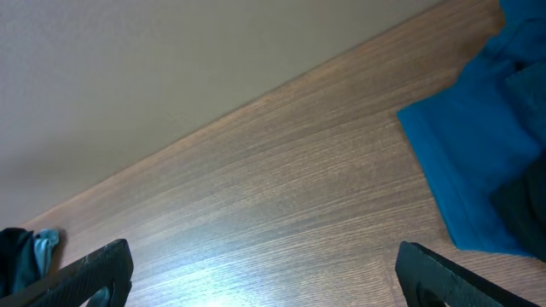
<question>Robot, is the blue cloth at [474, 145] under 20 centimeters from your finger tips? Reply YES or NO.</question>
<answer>NO</answer>
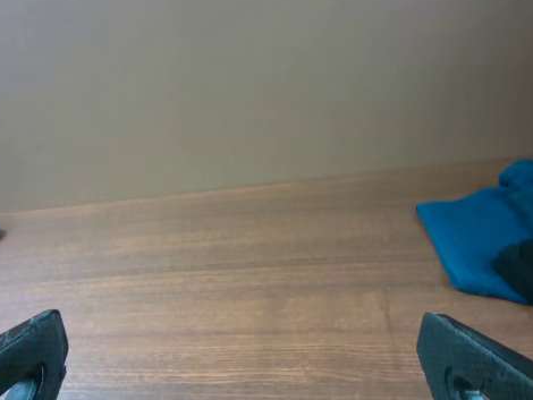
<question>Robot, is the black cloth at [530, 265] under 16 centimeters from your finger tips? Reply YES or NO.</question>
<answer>NO</answer>
